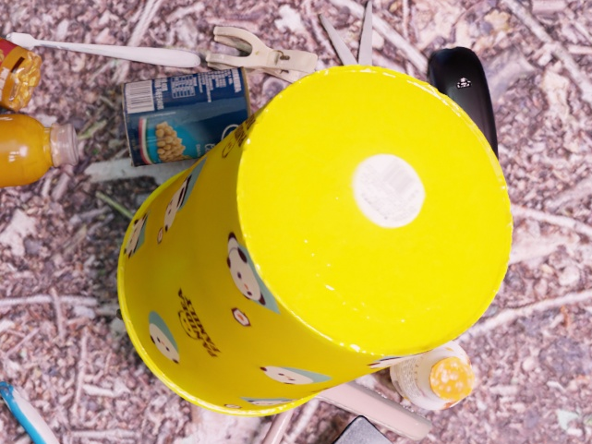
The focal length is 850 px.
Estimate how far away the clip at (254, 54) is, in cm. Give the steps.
Edges: (213, 39), (318, 58)
Real span across the line of sight ≈ 9.7 cm
Span in the image = √((318 − 213)² + (58 − 39)²) = 107 px
Distance = focal length × real span ÷ span in the image = 850 × 9.7 ÷ 107 = 77.1 cm
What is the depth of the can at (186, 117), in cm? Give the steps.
Edges: (124, 126), (250, 108)
Real span across the line of sight ≈ 11.2 cm
Span in the image = √((250 − 124)² + (126 − 108)²) = 127 px
Distance = focal length × real span ÷ span in the image = 850 × 11.2 ÷ 127 = 75.0 cm
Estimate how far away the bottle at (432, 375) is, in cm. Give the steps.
Edges: (398, 392), (471, 364)
Real span across the line of sight ≈ 6.6 cm
Span in the image = √((471 − 398)² + (392 − 364)²) = 78 px
Distance = focal length × real span ÷ span in the image = 850 × 6.6 ÷ 78 = 71.9 cm
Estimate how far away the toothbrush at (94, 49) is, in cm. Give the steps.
Edges: (10, 41), (201, 60)
Real span across the line of sight ≈ 17.8 cm
Span in the image = √((201 − 10)² + (60 − 41)²) = 192 px
Distance = focal length × real span ÷ span in the image = 850 × 17.8 ÷ 192 = 78.8 cm
